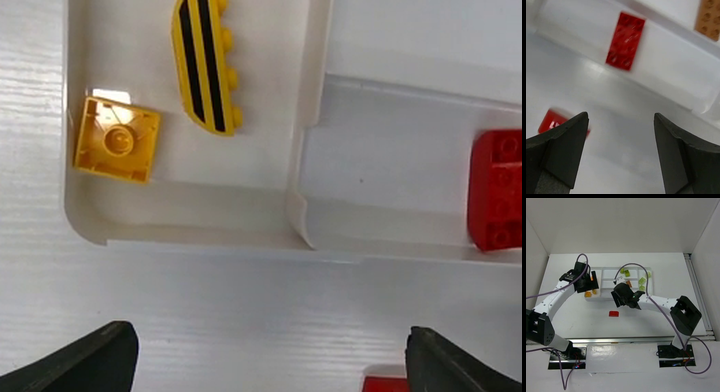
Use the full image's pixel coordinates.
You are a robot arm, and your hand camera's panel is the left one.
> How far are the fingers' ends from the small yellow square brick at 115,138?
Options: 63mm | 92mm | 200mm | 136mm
136mm
